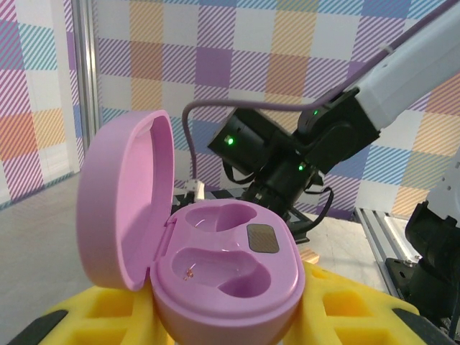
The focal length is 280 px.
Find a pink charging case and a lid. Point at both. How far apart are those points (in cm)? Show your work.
Pink charging case: at (221, 262), depth: about 7.4 cm
Lid: at (108, 233), depth: about 5.3 cm
Offset across the image: about 2.4 cm
Depth offset = 7.4 - 5.3 = 2.1 cm
Total distance = sqrt(offset across the image^2 + depth offset^2) = sqrt(2.4^2 + 2.1^2) = 3.2 cm
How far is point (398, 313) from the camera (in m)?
0.059
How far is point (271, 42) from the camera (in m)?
0.634
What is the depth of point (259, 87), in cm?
67.1
